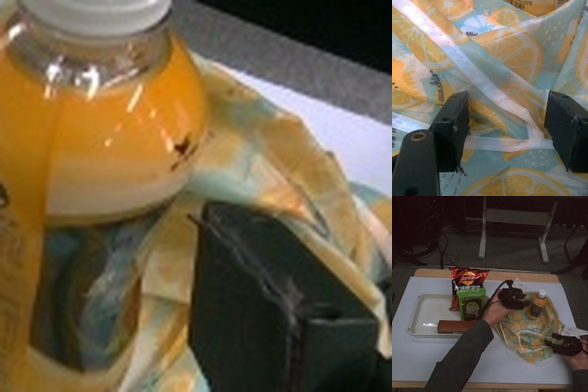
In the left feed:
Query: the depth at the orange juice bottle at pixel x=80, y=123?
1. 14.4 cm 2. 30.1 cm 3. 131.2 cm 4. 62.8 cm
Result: 1
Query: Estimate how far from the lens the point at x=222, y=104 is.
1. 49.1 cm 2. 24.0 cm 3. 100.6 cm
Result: 2
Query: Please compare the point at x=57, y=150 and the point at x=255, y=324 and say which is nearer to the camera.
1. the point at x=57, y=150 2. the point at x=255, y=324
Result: 2
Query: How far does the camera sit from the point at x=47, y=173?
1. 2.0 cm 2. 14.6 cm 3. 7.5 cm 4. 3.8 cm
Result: 2
